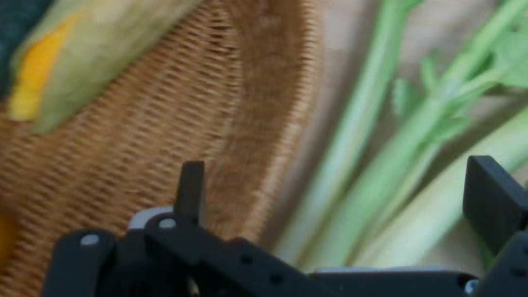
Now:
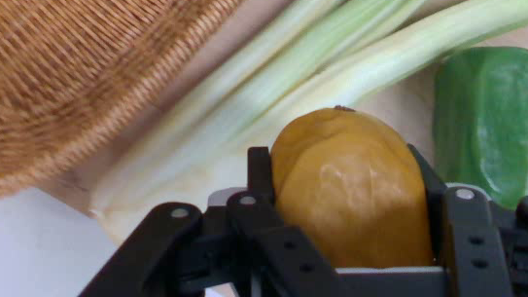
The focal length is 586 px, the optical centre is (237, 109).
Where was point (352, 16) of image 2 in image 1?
[369, 190]
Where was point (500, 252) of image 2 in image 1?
on the gripper
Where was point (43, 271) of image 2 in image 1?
out of view
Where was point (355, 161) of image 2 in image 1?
out of view
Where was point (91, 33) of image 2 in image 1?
hidden
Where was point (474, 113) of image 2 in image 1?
hidden
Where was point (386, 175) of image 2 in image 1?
out of view
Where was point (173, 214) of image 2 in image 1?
on the gripper
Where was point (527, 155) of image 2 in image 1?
out of view
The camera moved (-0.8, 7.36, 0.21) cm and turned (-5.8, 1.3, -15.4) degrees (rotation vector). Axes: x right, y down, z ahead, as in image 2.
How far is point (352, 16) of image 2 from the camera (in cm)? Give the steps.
In image 1: (369, 190)
Lens distortion: small
Corrected for the turn = (369, 190) rotated by (5.8, -1.3, 15.4) degrees = (336, 160)
Parallax in y = 160 - 16 = 144 px
Pixels from centre = 160 - 109 = 51 px
Depth = (focal length × move down - pixels from centre × move ahead) / parallax = (586 × 7.36 - 51 × 0.21) / 144 = (4312.96 - 10.71) / 144 = 4302.25 / 144 = 29.9 cm
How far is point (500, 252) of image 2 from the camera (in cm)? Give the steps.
In image 1: it moves with the camera, so can't triangulate
Depth ≈ 11.3 cm
